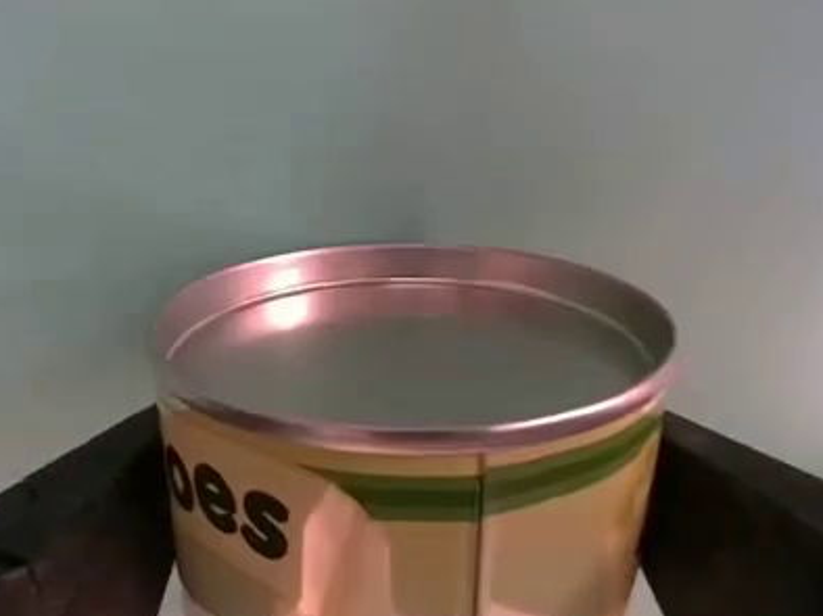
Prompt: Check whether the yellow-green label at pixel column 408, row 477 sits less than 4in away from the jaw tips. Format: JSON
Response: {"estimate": true}

